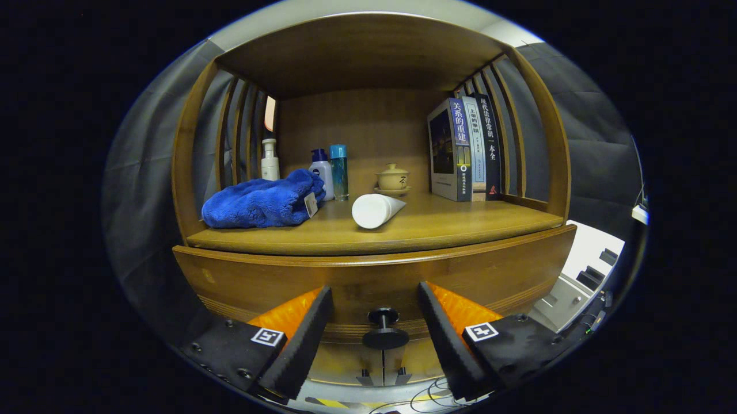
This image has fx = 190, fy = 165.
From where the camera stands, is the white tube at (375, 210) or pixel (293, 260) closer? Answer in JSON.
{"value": "pixel (293, 260)"}
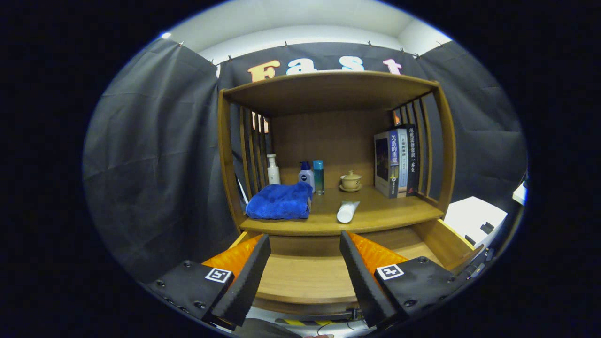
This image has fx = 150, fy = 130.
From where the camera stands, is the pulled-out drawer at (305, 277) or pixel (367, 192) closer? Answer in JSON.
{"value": "pulled-out drawer at (305, 277)"}
